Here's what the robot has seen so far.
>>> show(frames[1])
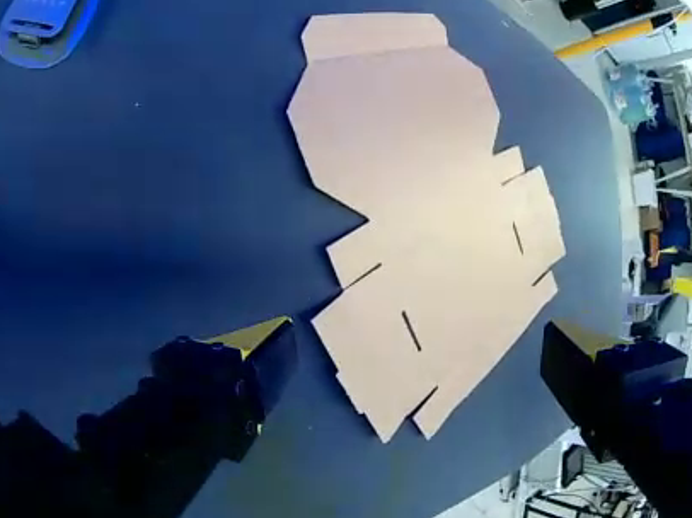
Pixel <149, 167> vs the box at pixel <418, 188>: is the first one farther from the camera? no
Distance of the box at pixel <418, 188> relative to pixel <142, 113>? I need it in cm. About 23.8 cm.
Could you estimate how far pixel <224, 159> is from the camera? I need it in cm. That's 23.0 cm.
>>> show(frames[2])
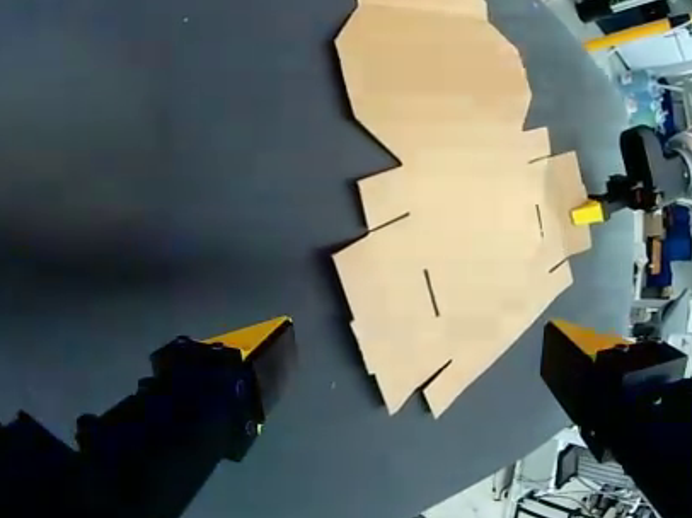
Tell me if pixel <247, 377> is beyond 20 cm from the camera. no
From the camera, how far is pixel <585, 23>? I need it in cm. Maybe 218.8 cm.
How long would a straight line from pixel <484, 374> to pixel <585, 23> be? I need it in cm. Just about 350.2 cm.
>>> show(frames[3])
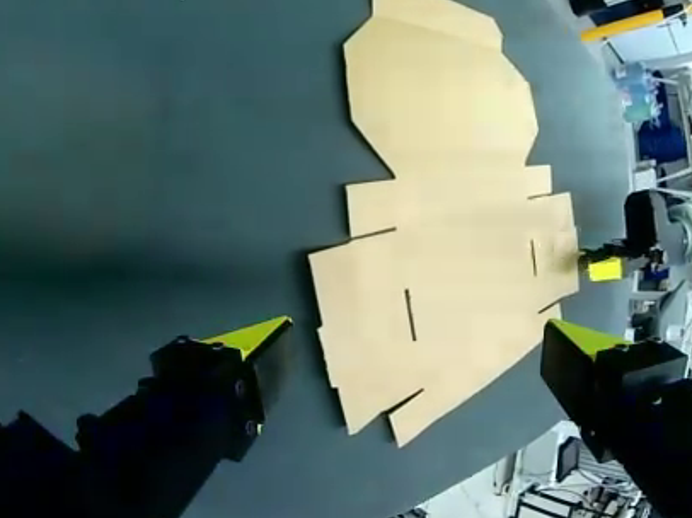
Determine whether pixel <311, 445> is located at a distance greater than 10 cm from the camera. yes
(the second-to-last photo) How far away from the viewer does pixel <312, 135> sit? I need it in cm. Around 23.0 cm.
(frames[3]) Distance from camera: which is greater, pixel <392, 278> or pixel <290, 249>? My answer is pixel <392, 278>.
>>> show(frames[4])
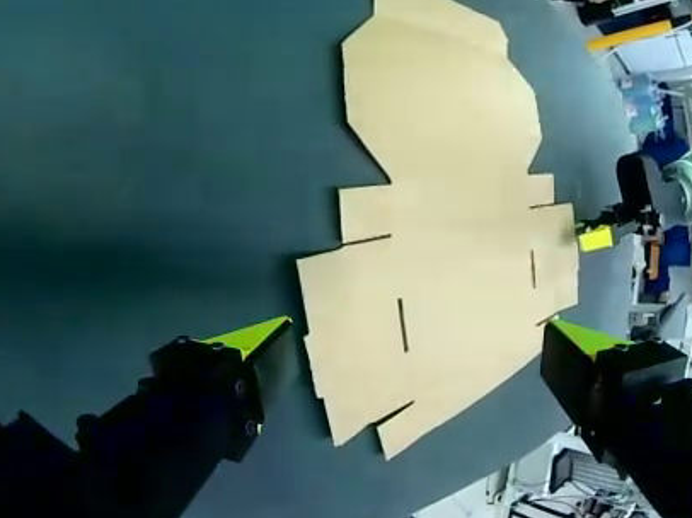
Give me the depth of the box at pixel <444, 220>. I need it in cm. Somewhere near 28.6 cm.
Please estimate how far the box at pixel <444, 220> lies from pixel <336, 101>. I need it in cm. That's roughly 13.0 cm.
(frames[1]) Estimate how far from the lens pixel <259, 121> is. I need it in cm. Maybe 24.2 cm.
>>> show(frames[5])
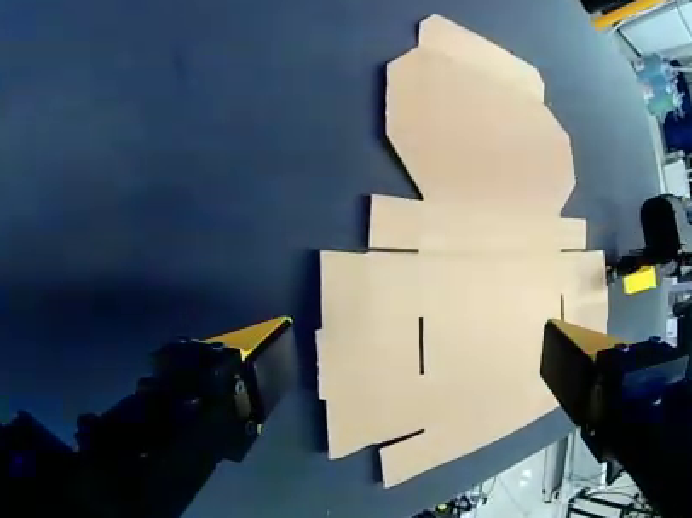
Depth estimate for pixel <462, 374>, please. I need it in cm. That's 27.0 cm.
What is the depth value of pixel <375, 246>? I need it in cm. Its depth is about 24.0 cm.
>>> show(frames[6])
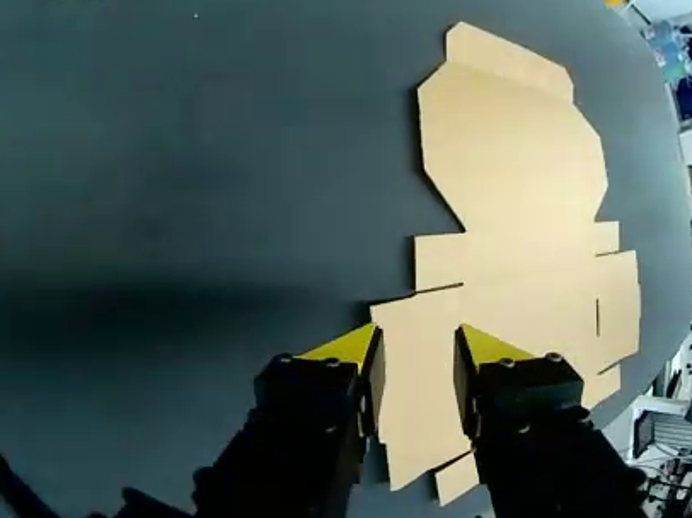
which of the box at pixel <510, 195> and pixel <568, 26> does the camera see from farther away Farther: pixel <568, 26>
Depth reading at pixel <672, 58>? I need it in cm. Around 194.2 cm.
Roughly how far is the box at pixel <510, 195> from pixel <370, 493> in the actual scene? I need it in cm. Approximately 25.5 cm.
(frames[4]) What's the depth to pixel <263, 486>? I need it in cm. It's 21.6 cm away.
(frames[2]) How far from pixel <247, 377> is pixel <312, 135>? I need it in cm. Around 18.3 cm.
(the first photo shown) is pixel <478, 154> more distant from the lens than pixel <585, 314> no
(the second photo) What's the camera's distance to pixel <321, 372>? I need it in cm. The depth is 24.4 cm.
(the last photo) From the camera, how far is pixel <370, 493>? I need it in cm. Somewhere near 21.8 cm.
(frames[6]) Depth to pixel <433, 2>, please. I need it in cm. The camera is 24.2 cm from pixel <433, 2>.
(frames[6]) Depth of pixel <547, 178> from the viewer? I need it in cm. It's roughly 28.5 cm from the lens.
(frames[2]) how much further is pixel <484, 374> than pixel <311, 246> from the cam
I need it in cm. Looks like 10.0 cm.
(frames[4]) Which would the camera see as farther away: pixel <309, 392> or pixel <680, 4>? Pixel <680, 4> is further.
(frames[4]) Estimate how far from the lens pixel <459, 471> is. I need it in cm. Somewhere near 32.3 cm.
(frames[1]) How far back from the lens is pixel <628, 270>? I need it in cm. Depth: 179.5 cm.
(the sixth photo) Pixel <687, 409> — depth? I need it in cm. 87.0 cm, roughly.
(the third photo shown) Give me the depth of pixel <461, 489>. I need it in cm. Looks like 152.1 cm.
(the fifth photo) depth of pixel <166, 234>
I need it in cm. The camera is 18.5 cm from pixel <166, 234>.
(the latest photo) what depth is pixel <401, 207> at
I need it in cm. 22.9 cm.
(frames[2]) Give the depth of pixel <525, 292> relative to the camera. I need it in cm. 36.5 cm from the camera.
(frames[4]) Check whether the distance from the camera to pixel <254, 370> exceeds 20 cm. no
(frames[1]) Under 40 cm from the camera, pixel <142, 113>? yes
